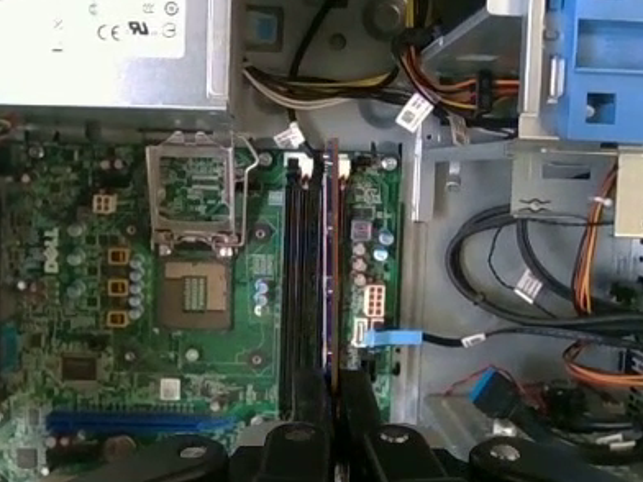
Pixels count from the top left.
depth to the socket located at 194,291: 37.6 cm
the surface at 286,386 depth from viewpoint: 38.3 cm
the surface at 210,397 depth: 38.5 cm
